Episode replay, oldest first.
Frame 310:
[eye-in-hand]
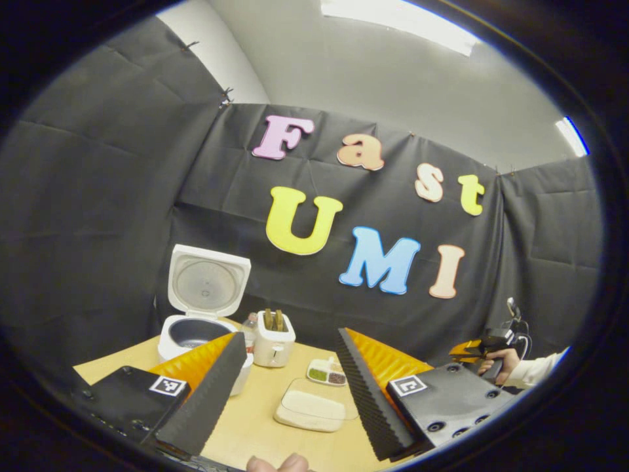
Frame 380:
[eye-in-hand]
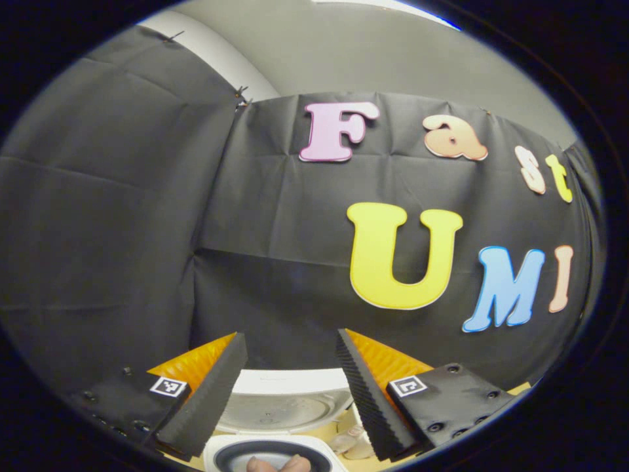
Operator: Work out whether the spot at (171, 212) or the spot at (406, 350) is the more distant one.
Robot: The spot at (171, 212)
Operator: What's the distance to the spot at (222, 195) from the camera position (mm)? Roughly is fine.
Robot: Approx. 752 mm
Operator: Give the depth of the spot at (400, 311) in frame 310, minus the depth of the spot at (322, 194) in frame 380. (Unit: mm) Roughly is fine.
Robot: 231 mm
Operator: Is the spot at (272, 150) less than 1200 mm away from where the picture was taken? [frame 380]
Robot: Yes
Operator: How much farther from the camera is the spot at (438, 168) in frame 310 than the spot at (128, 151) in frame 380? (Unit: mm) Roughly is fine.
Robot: 627 mm
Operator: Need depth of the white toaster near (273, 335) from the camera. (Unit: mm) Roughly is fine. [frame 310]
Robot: Approx. 646 mm
